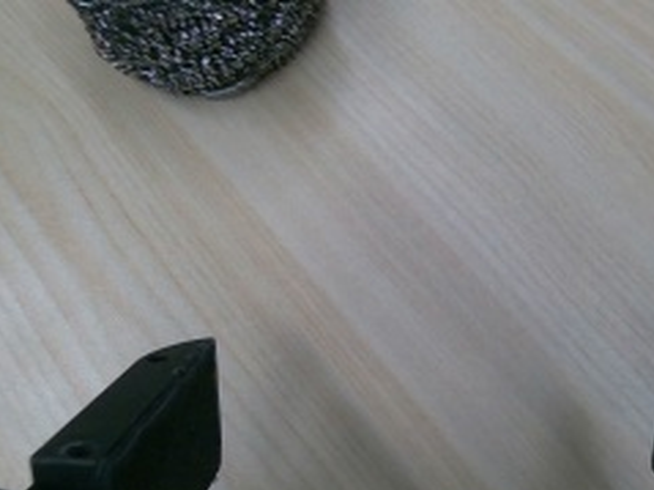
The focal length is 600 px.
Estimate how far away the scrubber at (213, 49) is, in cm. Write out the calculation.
Actual span ≈ 4.4 cm
Opposite edges: (97, 49), (299, 49)
Apparent span = 299 - 97 = 202 px
Depth = focal length * actual span / apparent span = 600 * 4.4 / 202 = 13.1 cm
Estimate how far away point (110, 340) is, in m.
0.13
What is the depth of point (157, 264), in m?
0.13
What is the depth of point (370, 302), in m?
0.13
